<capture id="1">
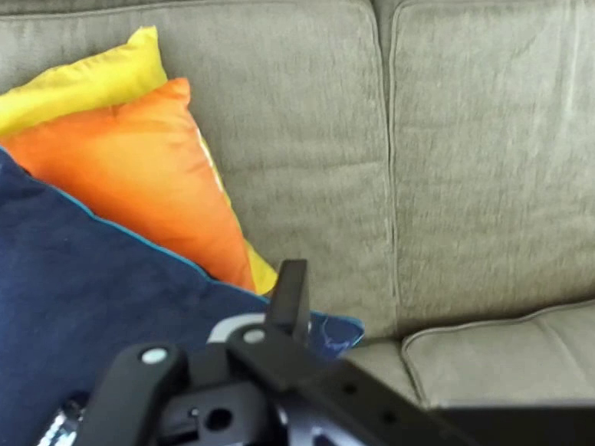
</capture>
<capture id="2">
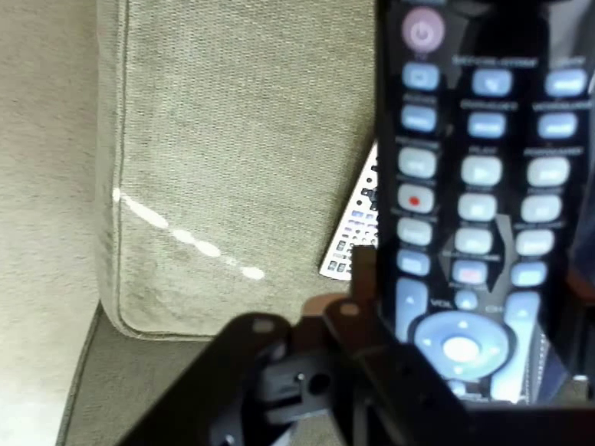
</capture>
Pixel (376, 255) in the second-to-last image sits 37 inches from the camera.
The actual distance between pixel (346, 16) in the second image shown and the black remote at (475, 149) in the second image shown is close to 15 inches.
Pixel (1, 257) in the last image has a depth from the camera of 45 inches.
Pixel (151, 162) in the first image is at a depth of 26 inches.
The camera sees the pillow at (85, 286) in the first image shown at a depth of 22 inches.
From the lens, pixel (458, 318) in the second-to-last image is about 39 inches away.
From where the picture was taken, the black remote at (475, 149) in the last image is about 5 inches away.
